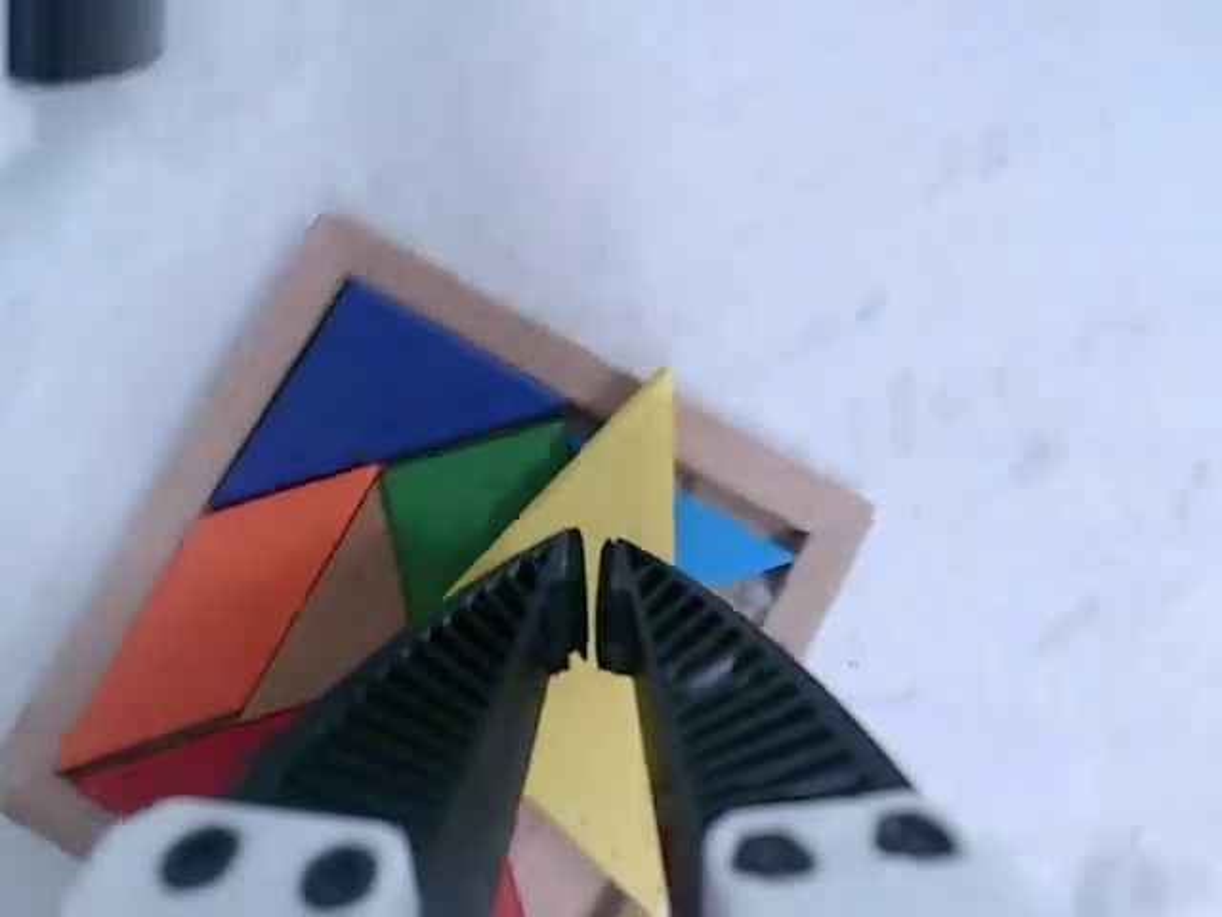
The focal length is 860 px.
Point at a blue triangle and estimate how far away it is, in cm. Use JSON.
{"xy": [388, 386], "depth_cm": 17.6}
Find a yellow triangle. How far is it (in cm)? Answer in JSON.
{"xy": [587, 778], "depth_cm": 16.5}
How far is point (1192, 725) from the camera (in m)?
0.18
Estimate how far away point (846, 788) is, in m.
0.08
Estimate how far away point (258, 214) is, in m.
0.19
